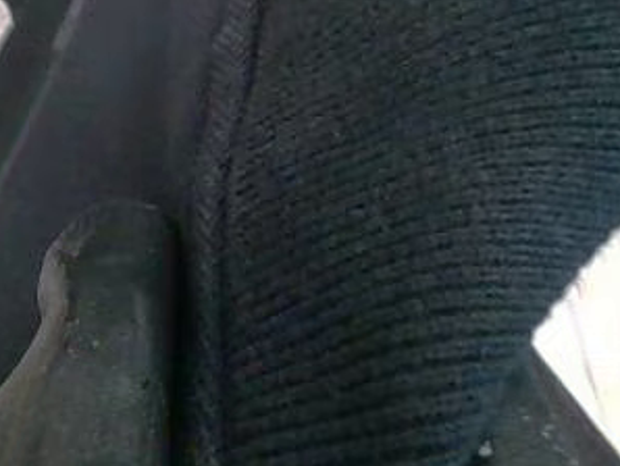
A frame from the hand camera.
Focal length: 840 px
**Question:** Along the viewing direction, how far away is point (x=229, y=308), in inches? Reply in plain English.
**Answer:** It's about 2.7 inches away.

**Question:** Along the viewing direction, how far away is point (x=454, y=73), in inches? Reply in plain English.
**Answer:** It's about 2.6 inches away.

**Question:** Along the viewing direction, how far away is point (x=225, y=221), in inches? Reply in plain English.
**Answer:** It's about 2.8 inches away.

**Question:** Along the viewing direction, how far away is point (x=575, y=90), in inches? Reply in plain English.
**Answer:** It's about 2.5 inches away.

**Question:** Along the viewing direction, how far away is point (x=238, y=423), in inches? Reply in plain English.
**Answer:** It's about 2.5 inches away.

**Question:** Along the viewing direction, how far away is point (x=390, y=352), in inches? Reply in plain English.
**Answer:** It's about 2.4 inches away.

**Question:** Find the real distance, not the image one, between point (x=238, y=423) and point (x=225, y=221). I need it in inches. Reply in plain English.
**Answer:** Looks like 0.7 inches.

